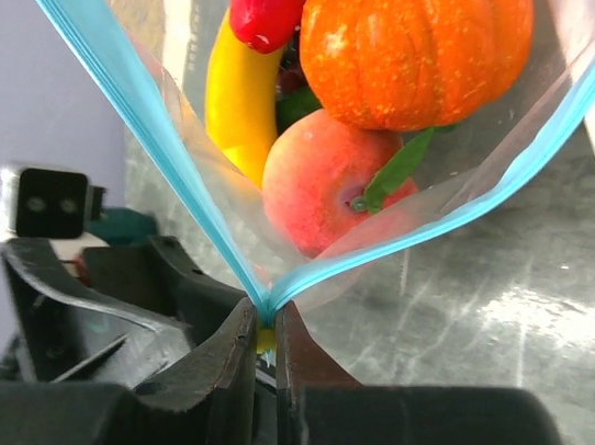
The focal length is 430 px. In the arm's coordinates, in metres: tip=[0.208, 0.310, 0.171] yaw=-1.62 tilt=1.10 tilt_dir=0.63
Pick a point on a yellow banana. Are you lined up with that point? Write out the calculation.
Yellow banana: at (242, 79)
Spot straight below the gripper: (491, 271)
Gap right in the image: about -0.058 m
Gap up in the image: about 0.095 m
Image right, in the arm's axes = (cos(yaw), sin(yaw)) = (cos(-1.62), sin(-1.62)) = (-0.049, -0.999)
Image up, in the arm's axes = (-sin(yaw), cos(yaw)) = (0.999, -0.049)
Move = gap right * image right + gap up * image up = -0.058 * (-0.049, -0.999) + 0.095 * (0.999, -0.049) = (0.098, 0.053) m
New position = tip + move = (0.208, 0.310) + (0.098, 0.053) = (0.306, 0.363) m
Distance to move = sqrt(0.098^2 + 0.053^2) = 0.111 m
Lined up (within 0.02 m)? 0.111 >= 0.02, so no
